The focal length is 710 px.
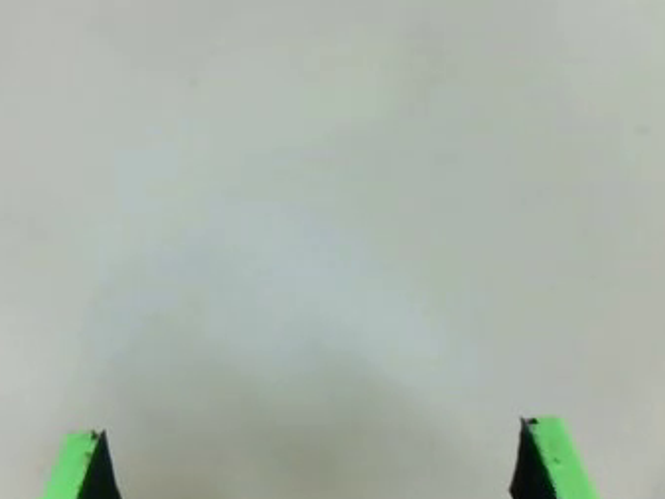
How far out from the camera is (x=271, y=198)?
27.3 cm

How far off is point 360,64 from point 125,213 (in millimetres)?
111

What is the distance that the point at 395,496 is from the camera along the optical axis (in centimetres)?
27.1

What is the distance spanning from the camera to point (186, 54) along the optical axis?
0.27m

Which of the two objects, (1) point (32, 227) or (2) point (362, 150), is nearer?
(1) point (32, 227)

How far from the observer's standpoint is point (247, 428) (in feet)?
0.86

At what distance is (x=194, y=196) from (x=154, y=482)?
10.9 cm

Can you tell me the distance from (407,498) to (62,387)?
13.9 centimetres

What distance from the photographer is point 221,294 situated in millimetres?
265

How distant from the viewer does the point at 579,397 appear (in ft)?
0.95

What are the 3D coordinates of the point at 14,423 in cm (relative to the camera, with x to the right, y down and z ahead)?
(-11.7, 6.5, 24.5)

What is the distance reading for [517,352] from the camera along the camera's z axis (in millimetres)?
287

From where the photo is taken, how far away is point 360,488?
0.880 ft

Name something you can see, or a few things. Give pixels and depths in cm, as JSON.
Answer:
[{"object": "table", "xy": [135, 127], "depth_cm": 26.5}]

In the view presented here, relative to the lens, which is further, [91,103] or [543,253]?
[543,253]

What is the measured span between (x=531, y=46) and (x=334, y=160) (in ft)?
0.35

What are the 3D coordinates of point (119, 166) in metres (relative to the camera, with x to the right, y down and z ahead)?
(-0.080, -0.031, 0.263)
